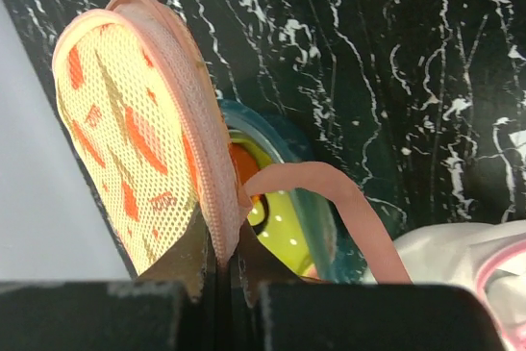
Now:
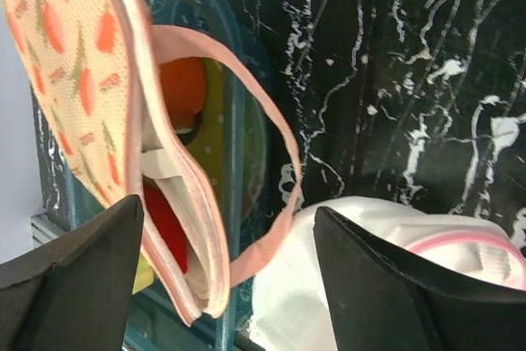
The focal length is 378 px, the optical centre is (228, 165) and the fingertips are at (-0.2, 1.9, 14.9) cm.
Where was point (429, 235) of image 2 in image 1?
[495, 252]
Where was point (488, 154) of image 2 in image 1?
[518, 161]
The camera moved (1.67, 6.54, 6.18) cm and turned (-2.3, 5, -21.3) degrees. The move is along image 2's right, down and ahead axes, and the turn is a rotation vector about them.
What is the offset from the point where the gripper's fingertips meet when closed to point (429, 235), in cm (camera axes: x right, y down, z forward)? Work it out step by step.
In image 1: (495, 252)
Lens distortion: small
With the camera's turn undone = (495, 252) rotated by (2.3, -5, 21.3) degrees = (403, 312)
Shift in y = 312 - 235 = 77 px
Pixels from centre = 312 - 165 = 147 px
Depth = (focal length * move down - pixels from centre * move ahead) / shift = (378 * 6.54 - 147 * 6.18) / 77 = (2472.12 - 908.46) / 77 = 1563.66 / 77 = 20.3 cm
Right of the camera = (x - centre x) * depth / focal length = (429 - 228) * 20.3 / 378 = 10.8 cm
Down from the camera = (y - centre y) * depth / focal length = (235 - 165) * 20.3 / 378 = 3.8 cm
Offset = (right, down, depth) - fingertips = (10.8, 3.8, 20.3) - (-0.2, 1.9, 14.9) = (11.0, 1.9, 5.4) cm
Between the fingers? no
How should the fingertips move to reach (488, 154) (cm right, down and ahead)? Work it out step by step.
In image 1: (518, 161)
Lens distortion: small
With the camera's turn undone = (518, 161) rotated by (2.3, -5, 21.3) degrees = (454, 240)
Shift in y = 240 - 154 = 86 px
Pixels from centre = 240 - 165 = 75 px
Depth = (focal length * move down - pixels from centre * move ahead) / shift = (378 * 6.54 - 75 * 6.18) / 86 = (2472.12 - 463.5) / 86 = 2008.62 / 86 = 23.4 cm
Right of the camera ≈ 16.3 cm
Down from the camera ≈ -0.7 cm
Offset = (right, down, depth) - fingertips = (16.3, -0.7, 23.4) - (-0.2, 1.9, 14.9) = (16.5, -2.6, 8.5) cm
Between the fingers? no
